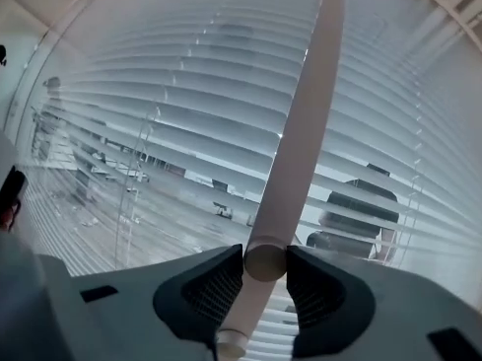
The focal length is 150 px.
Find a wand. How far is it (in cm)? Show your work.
Position in the image: (289, 155)
Endpoints: (271, 168), (311, 181)
Span in pixels = sqrt((311 - 271)^2 + (181 - 168)^2) = 42 px
Real span ≈ 3.5 cm
Distance from the camera = focal length * real span / span in pixels = 150 * 3.5 / 42 = 12.5 cm
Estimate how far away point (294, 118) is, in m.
0.126
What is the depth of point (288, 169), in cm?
12.4
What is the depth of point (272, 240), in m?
0.113
